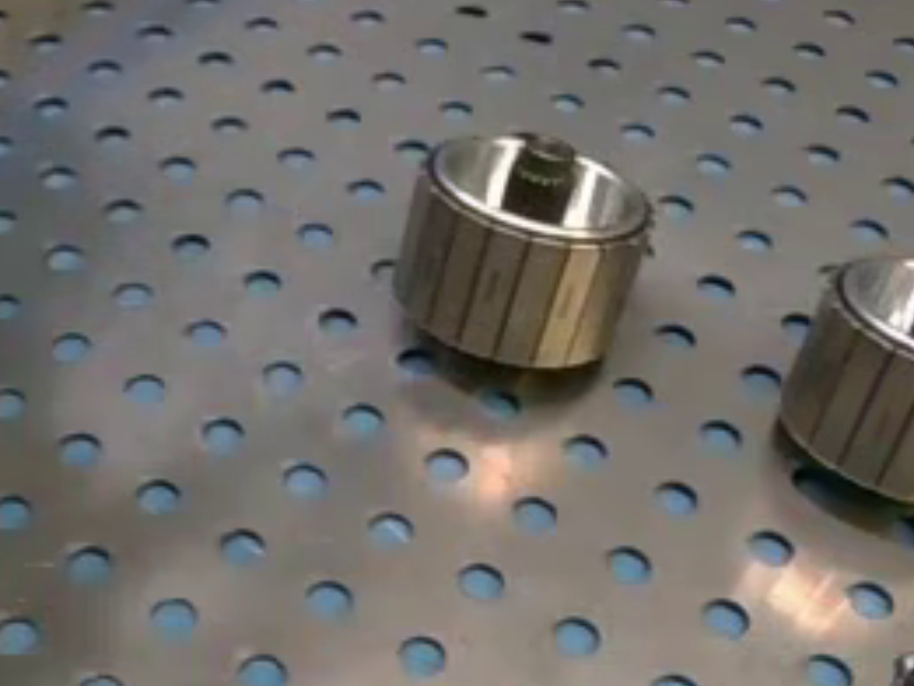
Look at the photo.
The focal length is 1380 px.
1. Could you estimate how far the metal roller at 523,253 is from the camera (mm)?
202 mm.
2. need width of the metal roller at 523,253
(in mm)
34 mm.
